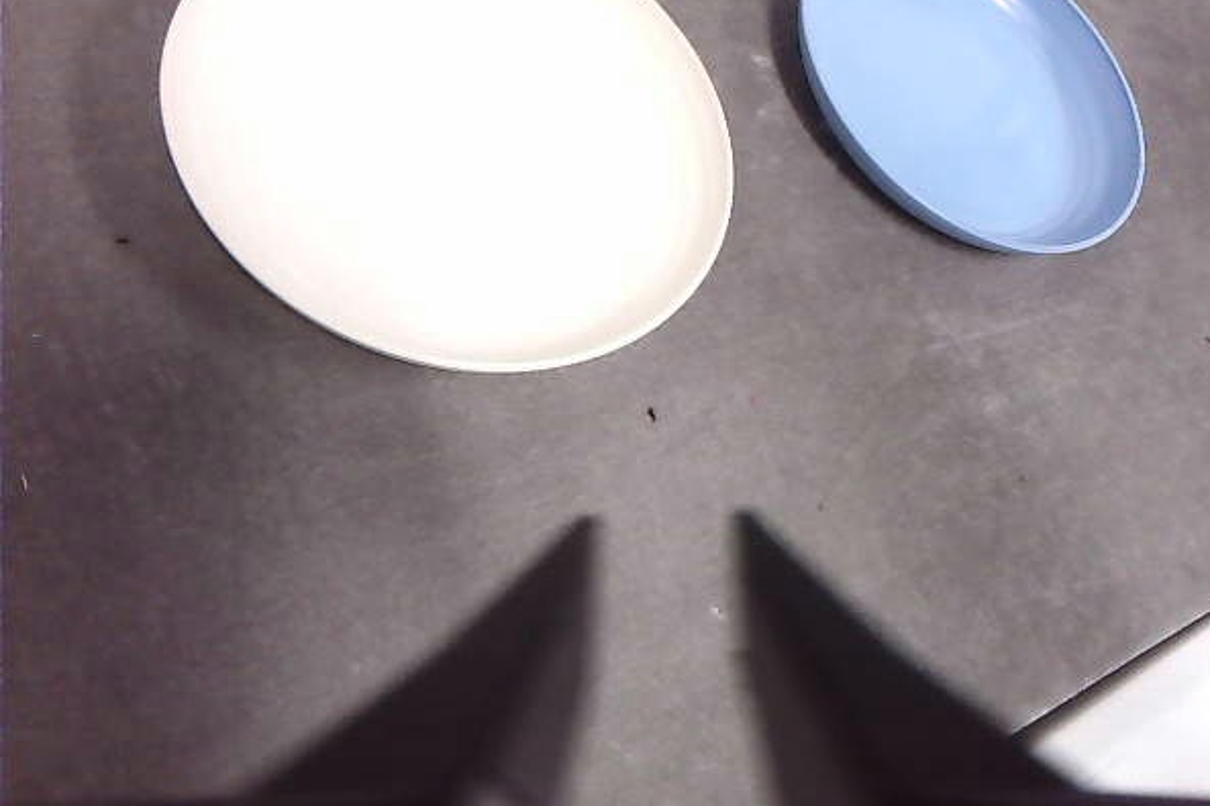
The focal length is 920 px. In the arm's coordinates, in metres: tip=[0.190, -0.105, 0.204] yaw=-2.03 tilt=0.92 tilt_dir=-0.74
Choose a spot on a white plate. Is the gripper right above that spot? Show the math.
White plate: at (439, 121)
Where the gripper would land: (459, 711)
Gap right in the image ≈ -0.032 m
Gap up in the image ≈ 0.205 m
Image right, in the arm's axes = (cos(yaw), sin(yaw)) = (cos(-2.03), sin(-2.03)) = (-0.443, -0.896)
Image up, in the arm's axes = (-sin(yaw), cos(yaw)) = (0.896, -0.443)
Move = gap right × image right + gap up × image up = -0.032 × (-0.443, -0.896) + 0.205 × (0.896, -0.443) = (0.198, -0.062) m
New position = tip + move = (0.190, -0.105) + (0.198, -0.062) = (0.388, -0.167) m
Distance to move = √(0.198² + (-0.062)²) = 0.207 m
Lined up (within 0.02 m)? 0.207 ≥ 0.02, so no
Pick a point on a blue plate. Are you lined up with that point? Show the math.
Blue plate: at (970, 70)
Where the gripper would land: (459, 711)
Gap right in the image ≈ 0.230 m
Gap up in the image ≈ 0.320 m
Image right, in the arm's axes = (cos(yaw), sin(yaw)) = (cos(-2.03), sin(-2.03)) = (-0.443, -0.896)
Image up, in the arm's axes = (-sin(yaw), cos(yaw)) = (0.896, -0.443)
Move = gap right × image right + gap up × image up = 0.230 × (-0.443, -0.896) + 0.320 × (0.896, -0.443) = (0.185, -0.348) m
New position = tip + move = (0.190, -0.105) + (0.185, -0.348) = (0.375, -0.453) m
Distance to move = √(0.185² + (-0.348)²) = 0.394 m
Lined up (within 0.02 m)? 0.394 ≥ 0.02, so no
